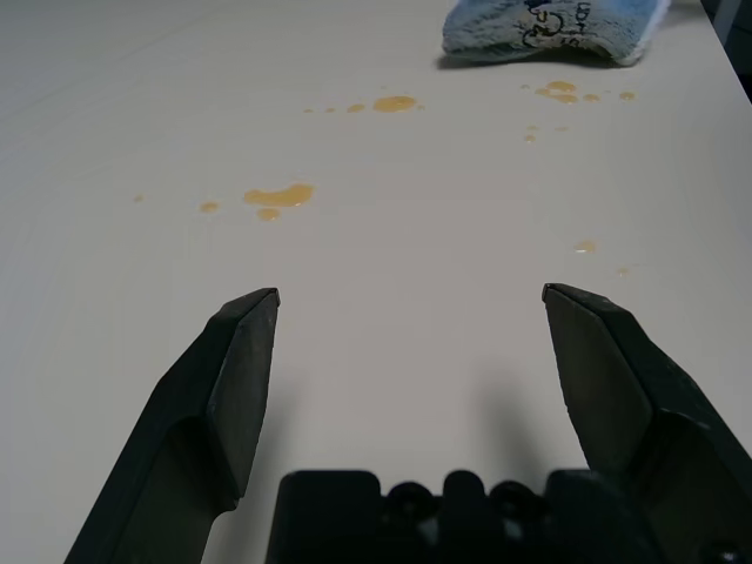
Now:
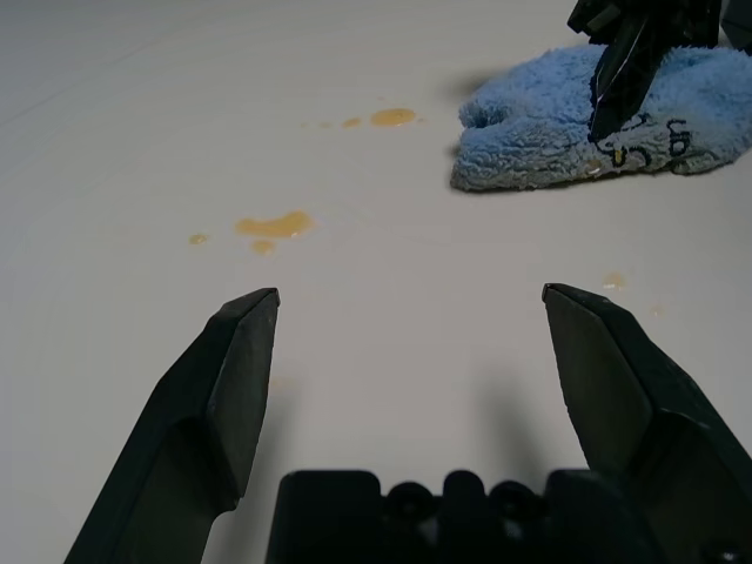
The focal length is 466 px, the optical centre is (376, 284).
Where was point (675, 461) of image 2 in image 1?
on the gripper
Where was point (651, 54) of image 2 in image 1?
moved
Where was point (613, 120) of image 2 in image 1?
moved
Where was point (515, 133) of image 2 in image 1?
moved
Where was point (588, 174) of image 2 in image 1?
moved
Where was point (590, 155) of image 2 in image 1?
moved
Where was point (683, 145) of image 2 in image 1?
moved
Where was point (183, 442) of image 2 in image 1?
on the gripper
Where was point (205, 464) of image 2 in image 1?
on the gripper
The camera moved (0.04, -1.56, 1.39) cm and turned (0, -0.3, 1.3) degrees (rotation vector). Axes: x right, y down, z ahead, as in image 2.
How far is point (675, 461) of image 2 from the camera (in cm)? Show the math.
In image 1: it moves with the camera, so can't triangulate
Depth by eye ≈ 7.6 cm
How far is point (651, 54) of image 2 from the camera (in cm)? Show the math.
In image 1: it moved, so can't triangulate
Depth by eye ≈ 24.1 cm
